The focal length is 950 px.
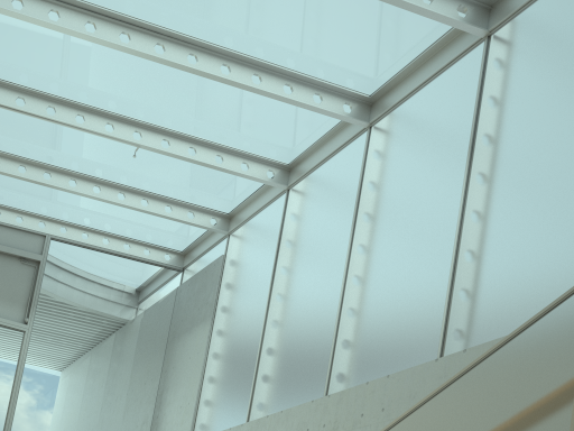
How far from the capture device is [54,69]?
9414mm

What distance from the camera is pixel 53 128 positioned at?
416 inches

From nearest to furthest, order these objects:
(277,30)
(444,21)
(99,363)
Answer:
(444,21) → (277,30) → (99,363)

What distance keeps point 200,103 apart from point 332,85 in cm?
135

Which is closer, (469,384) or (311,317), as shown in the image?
(469,384)

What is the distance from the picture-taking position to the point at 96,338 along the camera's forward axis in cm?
1287

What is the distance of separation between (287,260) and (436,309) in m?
3.22

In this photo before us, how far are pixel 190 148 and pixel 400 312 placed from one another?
3.89 meters

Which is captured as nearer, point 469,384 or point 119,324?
point 469,384

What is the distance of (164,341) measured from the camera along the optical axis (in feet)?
43.6

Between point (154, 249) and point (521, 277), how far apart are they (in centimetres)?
800

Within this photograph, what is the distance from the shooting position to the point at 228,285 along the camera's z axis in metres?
11.7

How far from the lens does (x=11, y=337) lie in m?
12.4

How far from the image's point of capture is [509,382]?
3.42 m

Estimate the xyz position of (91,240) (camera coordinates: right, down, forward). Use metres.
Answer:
(-2.66, 0.31, 13.28)

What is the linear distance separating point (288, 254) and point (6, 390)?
448cm

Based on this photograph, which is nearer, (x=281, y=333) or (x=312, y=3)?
(x=312, y=3)

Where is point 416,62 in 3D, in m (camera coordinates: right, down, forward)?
(1.05, -1.20, 8.75)

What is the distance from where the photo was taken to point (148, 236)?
43.7 feet

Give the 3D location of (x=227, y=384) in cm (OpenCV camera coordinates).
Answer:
(-65, 184, 1068)

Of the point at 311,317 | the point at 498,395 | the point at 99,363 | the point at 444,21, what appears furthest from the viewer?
the point at 99,363

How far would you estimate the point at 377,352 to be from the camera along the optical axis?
7.75 meters

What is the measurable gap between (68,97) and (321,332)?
3.45m
